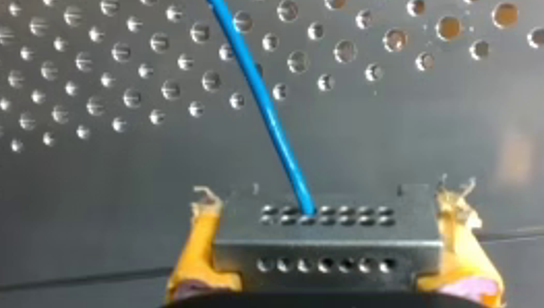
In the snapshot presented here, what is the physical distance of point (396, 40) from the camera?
23.3 cm

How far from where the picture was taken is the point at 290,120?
25.4cm

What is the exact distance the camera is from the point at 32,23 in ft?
0.97

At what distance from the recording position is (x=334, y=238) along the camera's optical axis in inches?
4.49

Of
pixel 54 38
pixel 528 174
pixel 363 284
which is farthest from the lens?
pixel 54 38

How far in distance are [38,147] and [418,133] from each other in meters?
0.18

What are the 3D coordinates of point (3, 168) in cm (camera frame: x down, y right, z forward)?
(0.8, -13.1, 31.7)

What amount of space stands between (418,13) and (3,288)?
0.25 metres

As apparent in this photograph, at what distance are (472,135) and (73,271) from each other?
0.20 m

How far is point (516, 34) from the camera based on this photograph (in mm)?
215

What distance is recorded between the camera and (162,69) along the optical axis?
10.73 inches

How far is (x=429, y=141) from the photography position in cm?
23.3

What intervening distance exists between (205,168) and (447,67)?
4.38 inches

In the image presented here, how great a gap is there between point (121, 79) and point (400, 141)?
0.13 metres

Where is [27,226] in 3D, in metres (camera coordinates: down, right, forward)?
(0.036, -0.120, 0.317)

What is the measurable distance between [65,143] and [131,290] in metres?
0.08

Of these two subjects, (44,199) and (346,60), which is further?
(44,199)

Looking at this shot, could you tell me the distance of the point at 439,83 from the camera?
228 millimetres

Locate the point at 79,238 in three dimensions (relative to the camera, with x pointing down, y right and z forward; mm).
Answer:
(41, -92, 306)

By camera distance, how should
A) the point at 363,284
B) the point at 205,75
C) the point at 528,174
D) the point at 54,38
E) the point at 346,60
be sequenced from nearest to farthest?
the point at 363,284 → the point at 528,174 → the point at 346,60 → the point at 205,75 → the point at 54,38

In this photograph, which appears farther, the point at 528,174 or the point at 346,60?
the point at 346,60

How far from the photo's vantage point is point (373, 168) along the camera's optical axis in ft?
0.80

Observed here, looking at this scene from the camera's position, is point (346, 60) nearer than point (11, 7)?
Yes
